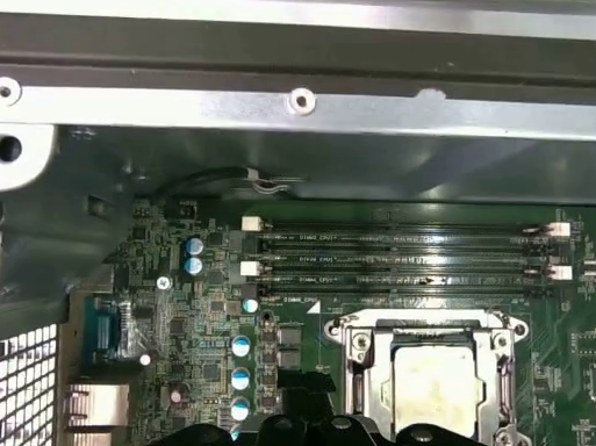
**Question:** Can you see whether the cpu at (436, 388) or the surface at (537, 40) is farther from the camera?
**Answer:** cpu at (436, 388)

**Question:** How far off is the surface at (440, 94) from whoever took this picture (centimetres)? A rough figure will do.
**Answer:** 8

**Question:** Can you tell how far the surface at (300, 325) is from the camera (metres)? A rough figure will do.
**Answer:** 0.23

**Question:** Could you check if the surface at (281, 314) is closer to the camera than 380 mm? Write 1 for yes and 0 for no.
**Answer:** 1

